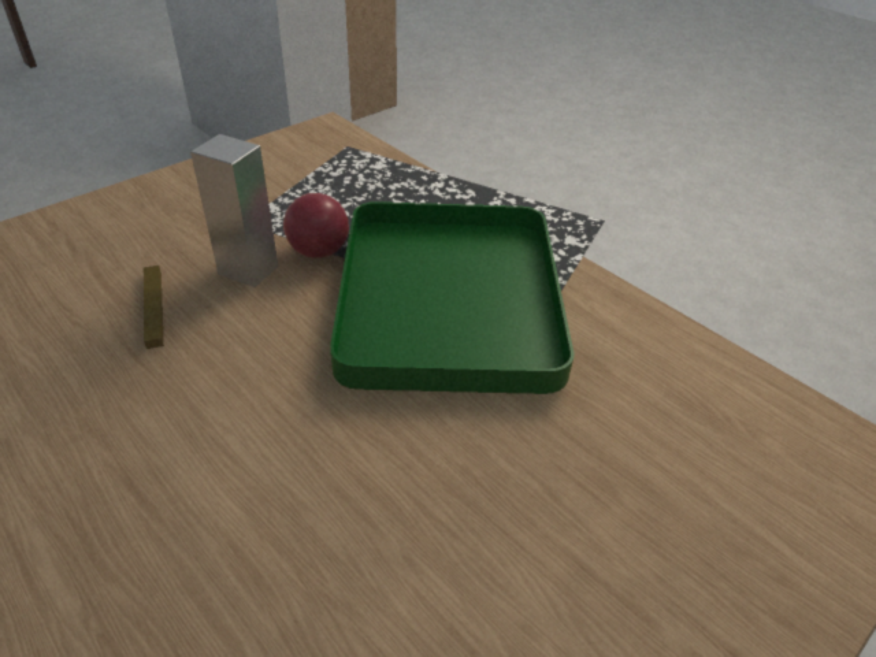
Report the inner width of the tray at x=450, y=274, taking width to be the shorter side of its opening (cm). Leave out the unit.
22

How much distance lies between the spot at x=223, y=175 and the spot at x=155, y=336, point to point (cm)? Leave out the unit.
16

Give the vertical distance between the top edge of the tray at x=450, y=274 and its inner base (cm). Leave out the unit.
3

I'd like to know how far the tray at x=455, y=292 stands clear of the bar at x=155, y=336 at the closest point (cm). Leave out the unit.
16

